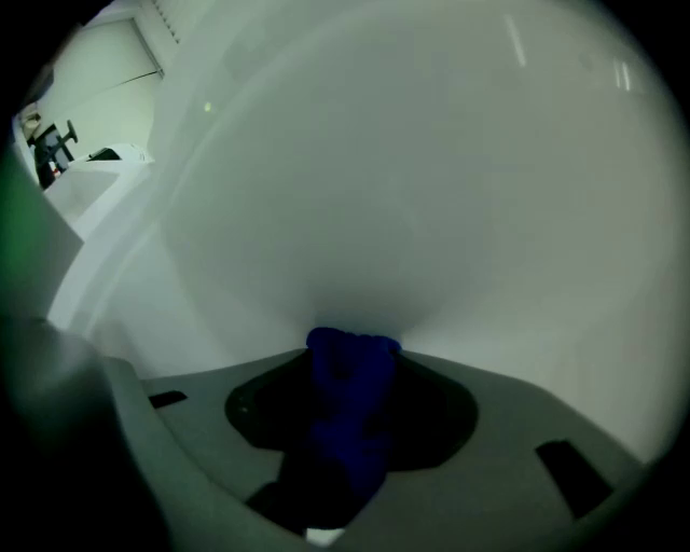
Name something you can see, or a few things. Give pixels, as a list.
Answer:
- cloth [347, 411]

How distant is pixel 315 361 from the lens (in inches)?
3.29
